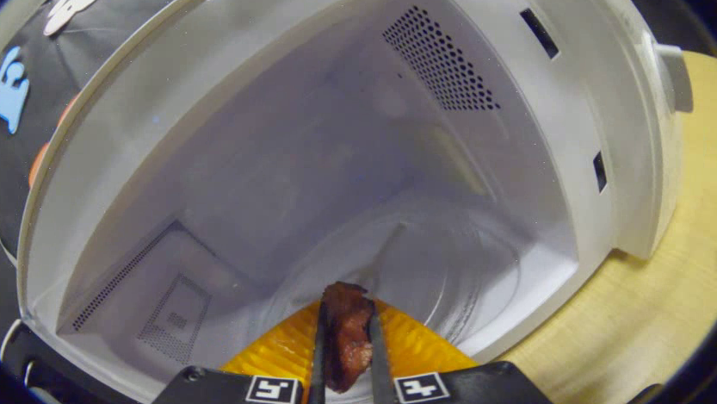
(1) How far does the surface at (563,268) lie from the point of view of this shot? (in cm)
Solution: 14.6 centimetres from the camera.
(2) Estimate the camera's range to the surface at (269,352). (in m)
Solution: About 0.082 metres.
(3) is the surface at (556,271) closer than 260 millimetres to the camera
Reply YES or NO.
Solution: YES
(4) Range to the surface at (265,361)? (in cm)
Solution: Its depth is about 7.6 centimetres.
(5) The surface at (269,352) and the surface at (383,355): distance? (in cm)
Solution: Straight line: 4.1 centimetres.
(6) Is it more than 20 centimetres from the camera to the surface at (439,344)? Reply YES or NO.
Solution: NO
